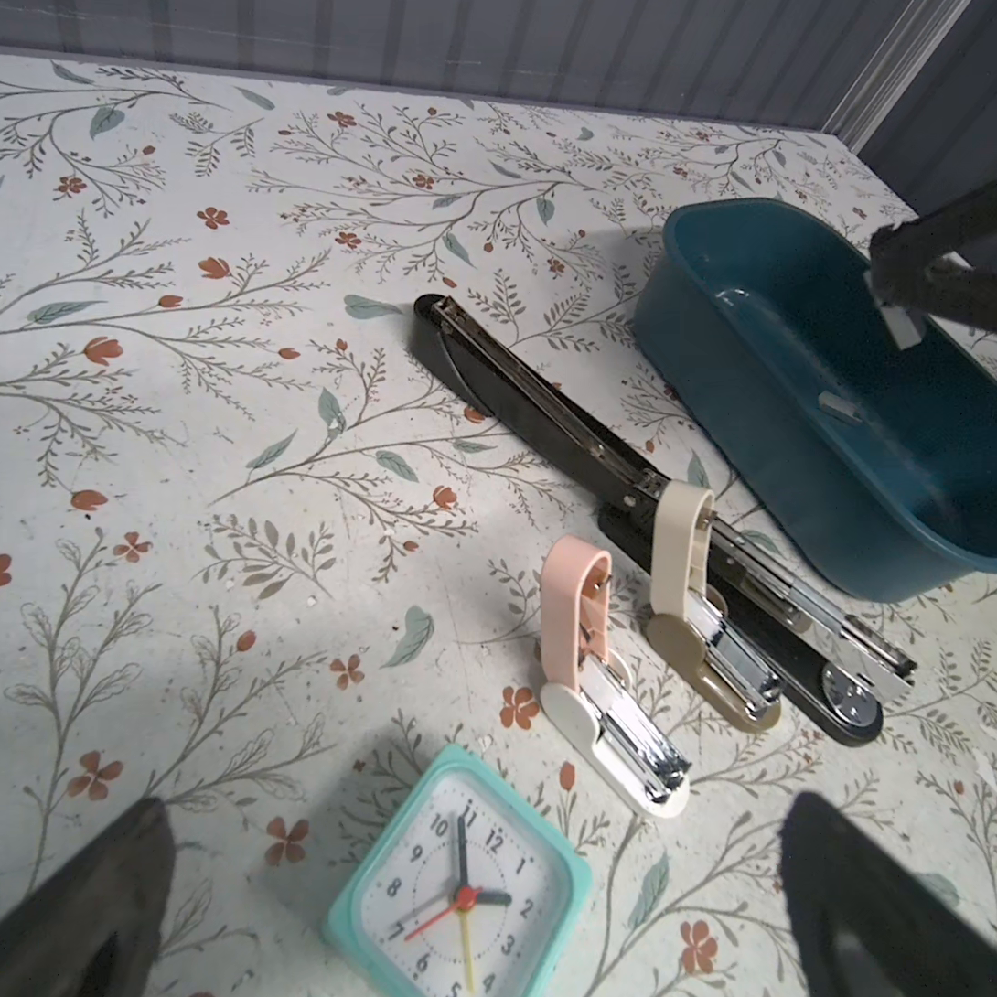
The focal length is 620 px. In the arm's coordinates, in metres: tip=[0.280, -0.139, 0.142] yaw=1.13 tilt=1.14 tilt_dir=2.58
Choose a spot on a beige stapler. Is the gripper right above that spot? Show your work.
Beige stapler: at (690, 594)
Where the gripper would land: (373, 908)
Gap right in the picture: about 0.125 m
Gap up in the picture: about 0.106 m
Picture right, in the arm's axes = (cos(yaw), sin(yaw)) = (cos(1.13), sin(1.13)) = (0.427, 0.904)
Picture up, in the arm's axes = (-sin(yaw), cos(yaw)) = (-0.904, 0.427)
Move = gap right * picture right + gap up * picture up = 0.125 * (0.427, 0.904) + 0.106 * (-0.904, 0.427) = (-0.042, 0.158) m
Target = tip + move = (0.280, -0.139) + (-0.042, 0.158) = (0.238, 0.019) m
Distance to move = sqrt((-0.042)^2 + 0.158^2) = 0.163 m
Lined up (within 0.02 m)? 0.163 >= 0.02, so no
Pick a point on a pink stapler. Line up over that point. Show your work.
Pink stapler: at (594, 690)
Where the gripper would land: (373, 908)
Gap right in the picture: about 0.078 m
Gap up in the picture: about 0.067 m
Picture right, in the arm's axes = (cos(yaw), sin(yaw)) = (cos(1.13), sin(1.13)) = (0.427, 0.904)
Picture up, in the arm's axes = (-sin(yaw), cos(yaw)) = (-0.904, 0.427)
Move = gap right * picture right + gap up * picture up = 0.078 * (0.427, 0.904) + 0.067 * (-0.904, 0.427) = (-0.027, 0.099) m
Target = tip + move = (0.280, -0.139) + (-0.027, 0.099) = (0.253, -0.040) m
Distance to move = sqrt((-0.027)^2 + 0.099^2) = 0.103 m
Lined up before the move (within 0.02 m)? 0.103 >= 0.02, so no
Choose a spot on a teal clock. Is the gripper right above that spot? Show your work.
Teal clock: at (455, 889)
Where the gripper would land: (373, 908)
Gap right in the picture: about 0.024 m
Gap up in the picture: about 0.005 m
Picture right, in the arm's axes = (cos(yaw), sin(yaw)) = (cos(1.13), sin(1.13)) = (0.427, 0.904)
Picture up, in the arm's axes = (-sin(yaw), cos(yaw)) = (-0.904, 0.427)
Move = gap right * picture right + gap up * picture up = 0.024 * (0.427, 0.904) + 0.005 * (-0.904, 0.427) = (0.006, 0.024) m
Target = tip + move = (0.280, -0.139) + (0.006, 0.024) = (0.286, -0.115) m
Distance to move = sqrt(0.006^2 + 0.024^2) = 0.025 m
Lined up (within 0.02 m)? 0.025 >= 0.02, so no
